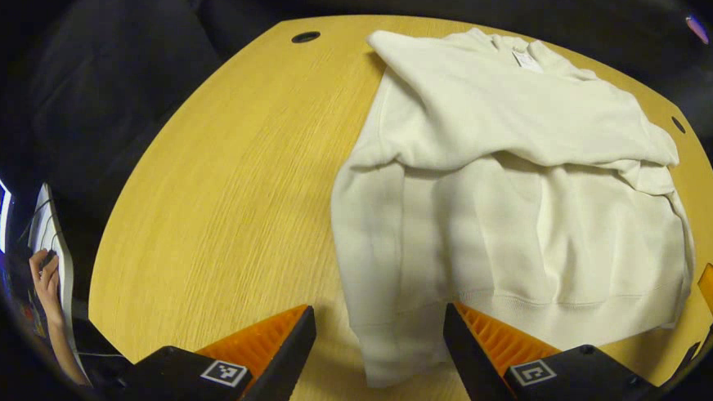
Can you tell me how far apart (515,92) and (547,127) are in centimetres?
6.3

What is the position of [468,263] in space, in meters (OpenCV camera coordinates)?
(0.071, 0.046, 0.150)

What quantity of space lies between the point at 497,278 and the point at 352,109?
22.3cm

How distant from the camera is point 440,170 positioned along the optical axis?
0.192 meters

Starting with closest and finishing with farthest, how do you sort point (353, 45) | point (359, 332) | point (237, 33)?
point (359, 332) < point (353, 45) < point (237, 33)

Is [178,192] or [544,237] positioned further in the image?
[178,192]

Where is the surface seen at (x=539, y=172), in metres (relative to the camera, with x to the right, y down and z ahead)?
(0.156, -0.028, 0.184)

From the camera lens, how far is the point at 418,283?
6.34 inches

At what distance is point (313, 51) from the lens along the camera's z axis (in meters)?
0.340

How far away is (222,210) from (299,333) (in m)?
0.157

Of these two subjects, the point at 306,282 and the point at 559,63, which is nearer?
the point at 306,282

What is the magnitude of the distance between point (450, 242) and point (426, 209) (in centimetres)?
3.5

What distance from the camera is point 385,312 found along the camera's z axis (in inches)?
5.85

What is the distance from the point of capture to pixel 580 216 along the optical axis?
0.155 m

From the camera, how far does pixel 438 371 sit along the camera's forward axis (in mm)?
131

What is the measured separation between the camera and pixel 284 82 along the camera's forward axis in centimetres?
30.2

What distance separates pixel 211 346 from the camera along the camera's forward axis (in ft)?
0.269

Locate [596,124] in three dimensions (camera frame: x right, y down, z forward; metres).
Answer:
(0.276, -0.105, 0.195)

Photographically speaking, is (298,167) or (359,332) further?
(298,167)

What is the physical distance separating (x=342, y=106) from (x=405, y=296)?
0.712ft

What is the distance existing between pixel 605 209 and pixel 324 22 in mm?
573

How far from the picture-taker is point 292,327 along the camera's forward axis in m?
0.111

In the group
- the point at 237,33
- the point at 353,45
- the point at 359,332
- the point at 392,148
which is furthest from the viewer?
the point at 237,33
